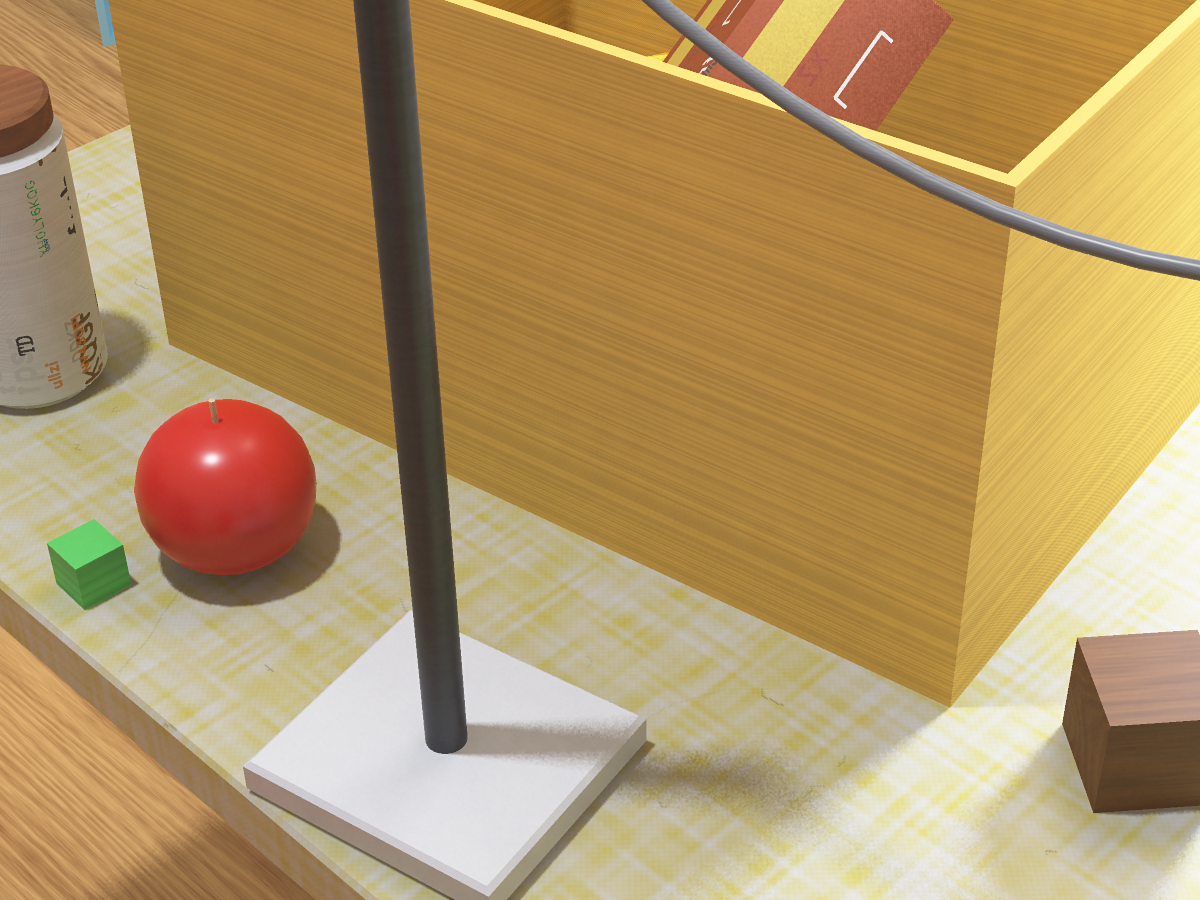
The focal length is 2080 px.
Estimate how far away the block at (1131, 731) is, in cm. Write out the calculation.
Physical size ≈ 6.0 cm
Edges: (1131, 634), (1131, 810)
Size in the image = 810 − 634 = 176 px
Depth = focal length × physical size ÷ size in the image = 2080 × 6.0 ÷ 176 = 70.9 cm
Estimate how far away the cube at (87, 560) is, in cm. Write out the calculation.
Physical size ≈ 3.0 cm
Edges: (71, 530), (107, 597)
Size in the image = √((107 − 71)² + (597 − 530)²) = 76 px
Depth = focal length × physical size ÷ size in the image = 2080 × 3.0 ÷ 76 = 82.1 cm
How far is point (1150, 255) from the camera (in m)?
0.460
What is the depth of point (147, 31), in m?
0.834
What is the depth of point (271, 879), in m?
1.470
